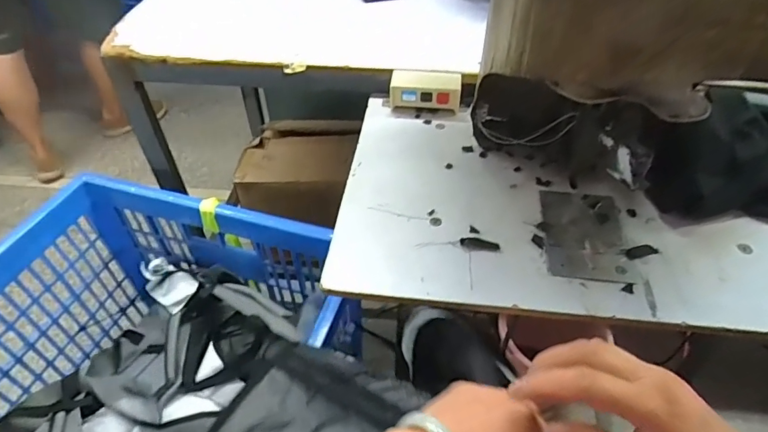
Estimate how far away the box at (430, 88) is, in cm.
73.7
